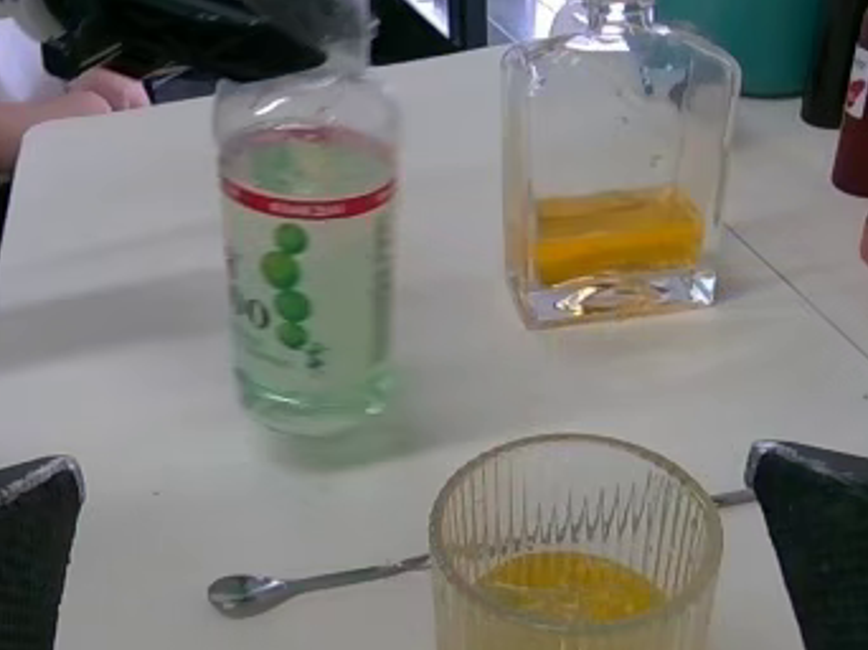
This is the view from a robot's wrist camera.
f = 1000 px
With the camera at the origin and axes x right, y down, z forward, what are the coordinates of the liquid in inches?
[5.4, -3.2, 17.1]
